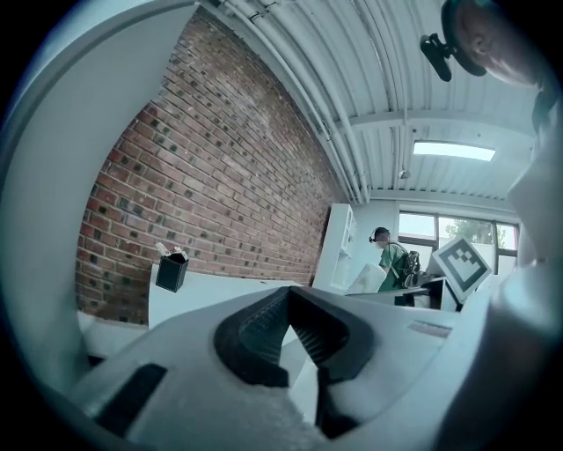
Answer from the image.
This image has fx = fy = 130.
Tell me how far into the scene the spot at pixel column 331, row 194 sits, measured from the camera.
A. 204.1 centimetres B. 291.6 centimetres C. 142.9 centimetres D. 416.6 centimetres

A

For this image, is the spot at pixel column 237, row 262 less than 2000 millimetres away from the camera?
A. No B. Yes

B

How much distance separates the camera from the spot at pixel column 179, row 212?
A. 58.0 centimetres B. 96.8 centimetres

A

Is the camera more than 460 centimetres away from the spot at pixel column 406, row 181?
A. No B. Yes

A

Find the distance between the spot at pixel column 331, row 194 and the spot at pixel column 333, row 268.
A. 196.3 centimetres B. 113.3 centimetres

B

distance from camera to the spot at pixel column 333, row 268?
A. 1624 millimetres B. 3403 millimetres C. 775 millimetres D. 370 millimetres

A

